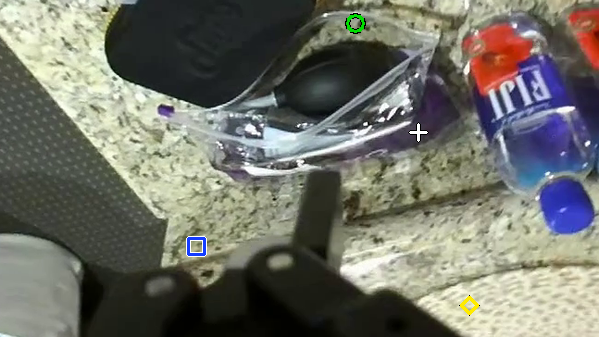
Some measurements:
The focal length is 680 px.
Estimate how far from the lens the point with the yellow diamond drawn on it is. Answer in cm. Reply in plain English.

Around 56.3 cm.

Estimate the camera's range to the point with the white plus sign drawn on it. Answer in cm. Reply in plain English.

The depth is 50.0 cm.

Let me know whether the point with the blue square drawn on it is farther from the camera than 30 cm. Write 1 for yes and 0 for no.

1

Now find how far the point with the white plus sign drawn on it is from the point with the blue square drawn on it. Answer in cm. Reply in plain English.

roughly 22.4 cm

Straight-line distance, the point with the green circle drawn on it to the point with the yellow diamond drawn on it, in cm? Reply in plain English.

Approximately 25.3 cm.

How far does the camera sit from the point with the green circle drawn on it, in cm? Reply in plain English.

Roughly 49.7 cm.

